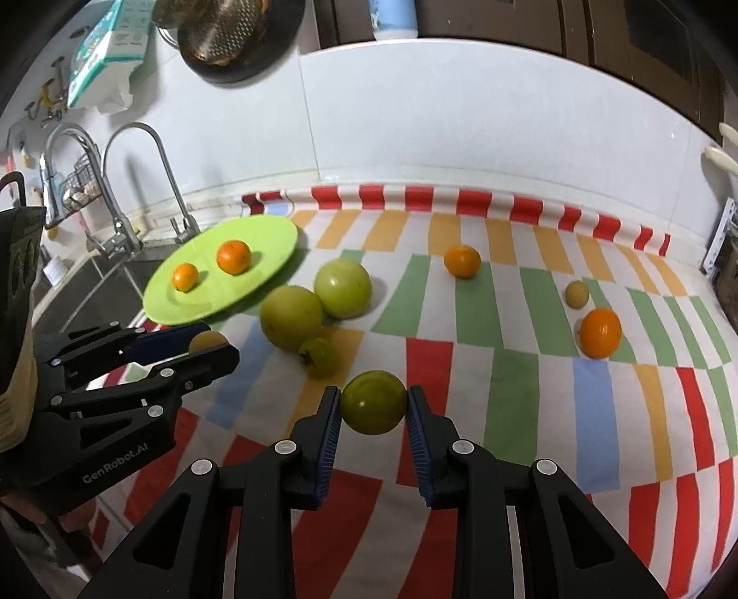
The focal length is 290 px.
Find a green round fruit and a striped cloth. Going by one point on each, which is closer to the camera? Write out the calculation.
Green round fruit: at (375, 398), depth ~ 10.8 cm
Striped cloth: at (467, 337), depth ~ 21.3 cm
Compare the depths: 10.8 < 21.3
Closer: green round fruit
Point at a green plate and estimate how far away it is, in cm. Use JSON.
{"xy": [270, 237], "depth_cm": 34.0}
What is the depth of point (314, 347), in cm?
18.9
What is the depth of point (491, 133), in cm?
28.3
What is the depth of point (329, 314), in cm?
23.8
